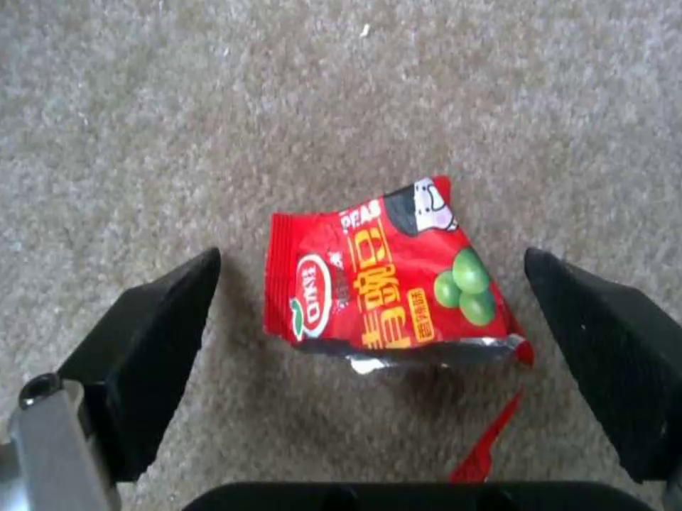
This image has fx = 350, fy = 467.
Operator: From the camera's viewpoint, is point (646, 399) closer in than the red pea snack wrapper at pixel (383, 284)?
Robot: yes
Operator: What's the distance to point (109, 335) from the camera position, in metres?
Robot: 0.078
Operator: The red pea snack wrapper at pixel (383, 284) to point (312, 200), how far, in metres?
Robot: 0.040
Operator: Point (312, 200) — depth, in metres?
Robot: 0.128
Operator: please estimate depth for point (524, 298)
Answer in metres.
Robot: 0.123
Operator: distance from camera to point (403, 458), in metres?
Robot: 0.114
